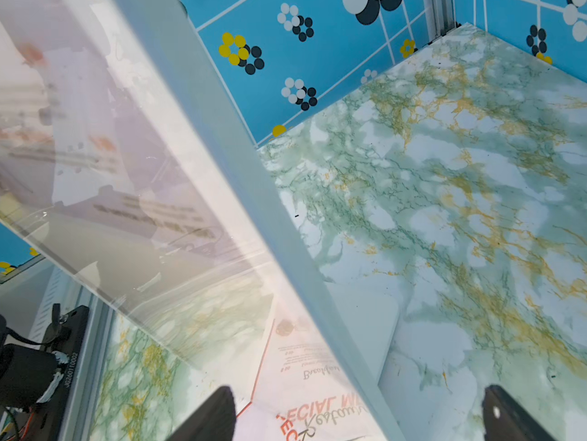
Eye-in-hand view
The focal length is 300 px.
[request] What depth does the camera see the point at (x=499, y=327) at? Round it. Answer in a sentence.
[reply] Seen from the camera, the point at (x=499, y=327) lies at a depth of 9 in.
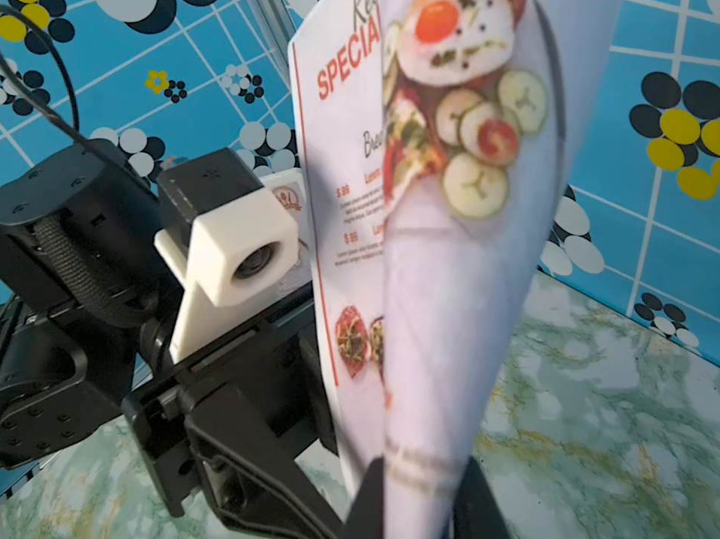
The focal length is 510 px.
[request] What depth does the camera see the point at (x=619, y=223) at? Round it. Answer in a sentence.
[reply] Seen from the camera, the point at (x=619, y=223) lies at a depth of 20 in.
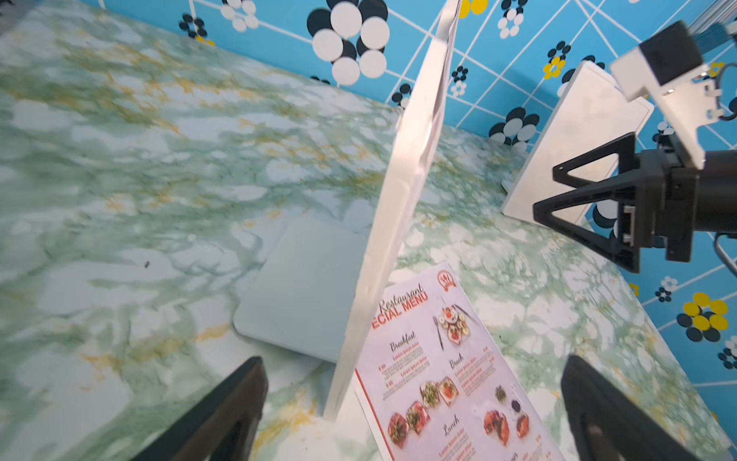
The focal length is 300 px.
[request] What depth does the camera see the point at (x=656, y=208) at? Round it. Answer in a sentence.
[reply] Seen from the camera, the point at (x=656, y=208) lies at a depth of 7 in.
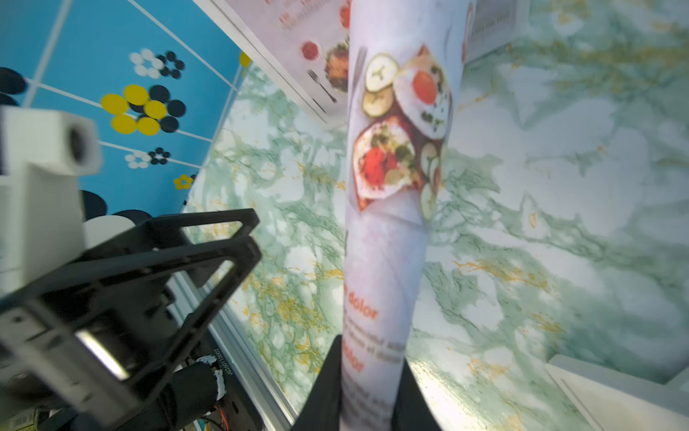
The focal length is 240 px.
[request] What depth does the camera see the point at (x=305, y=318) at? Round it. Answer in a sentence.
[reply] Seen from the camera, the point at (x=305, y=318) lies at a depth of 12 in.
